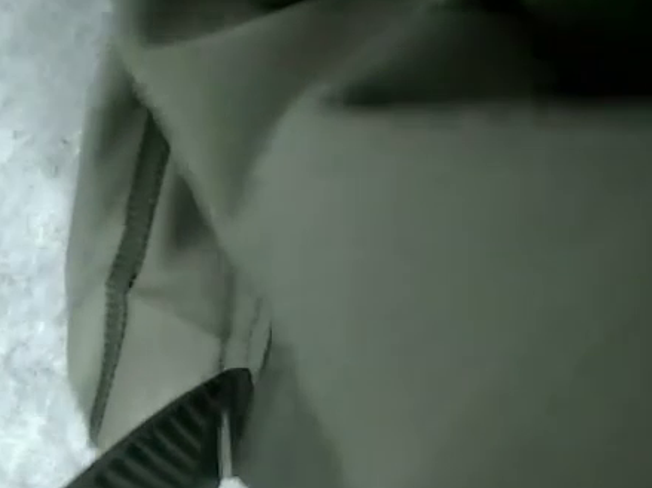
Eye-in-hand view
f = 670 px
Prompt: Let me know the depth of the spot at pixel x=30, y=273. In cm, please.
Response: 16.4

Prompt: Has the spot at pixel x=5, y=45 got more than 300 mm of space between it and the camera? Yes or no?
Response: No

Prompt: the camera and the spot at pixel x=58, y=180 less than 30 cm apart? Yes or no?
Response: Yes

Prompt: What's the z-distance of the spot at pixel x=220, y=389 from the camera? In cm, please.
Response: 12.5

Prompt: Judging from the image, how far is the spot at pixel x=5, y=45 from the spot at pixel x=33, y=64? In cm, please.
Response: 0.7

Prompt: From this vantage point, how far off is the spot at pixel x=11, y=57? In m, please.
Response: 0.149

